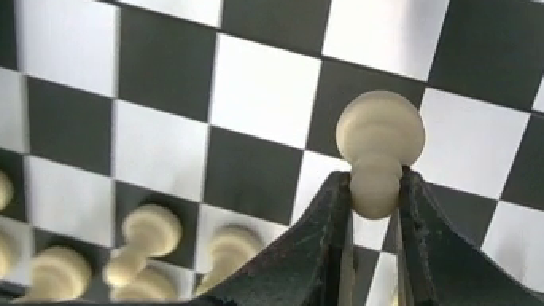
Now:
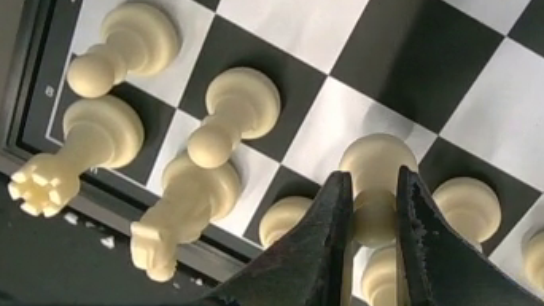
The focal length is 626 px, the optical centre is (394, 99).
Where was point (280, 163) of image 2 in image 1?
[31, 225]
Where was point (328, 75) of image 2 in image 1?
[28, 155]
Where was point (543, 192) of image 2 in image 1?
[202, 202]
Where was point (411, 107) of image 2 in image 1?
[87, 163]
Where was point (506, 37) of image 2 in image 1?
[116, 99]
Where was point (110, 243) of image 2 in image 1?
out of view
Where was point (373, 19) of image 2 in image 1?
[34, 110]
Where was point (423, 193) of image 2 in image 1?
on the gripper
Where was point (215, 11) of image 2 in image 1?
out of view
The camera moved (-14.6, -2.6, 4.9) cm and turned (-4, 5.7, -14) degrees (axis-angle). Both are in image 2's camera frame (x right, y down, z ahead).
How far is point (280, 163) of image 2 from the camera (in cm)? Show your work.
Same point in image 1: (31, 225)
Lens distortion: small
Corrected for the turn = (31, 225) rotated by (4, -5.7, 14) degrees = (-70, 83)
Disparity in x = -70 - 280 = -350 px
Pixels from centre = -70 - 394 = -464 px
Depth = (focal length * move right - pixels from centre * move ahead) / disparity = (626 * (-14.6) - (-464) * 4.9) / (-350) = (-9139.6 - (-2273.6)) / (-350) = -6866 / (-350) = 19.6 cm
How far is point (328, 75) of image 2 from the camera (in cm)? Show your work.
Same point in image 1: (28, 155)
Lens distortion: small
Corrected for the turn = (28, 155) rotated by (4, -5.7, 14) degrees = (-59, 10)
Disparity in x = -59 - 328 = -387 px
Pixels from centre = -59 - 394 = -453 px
Depth = (focal length * move right - pixels from centre * move ahead) / disparity = (626 * (-14.6) - (-453) * 4.9) / (-387) = (-9139.6 - (-2219.7)) / (-387) = -6919.9 / (-387) = 17.9 cm
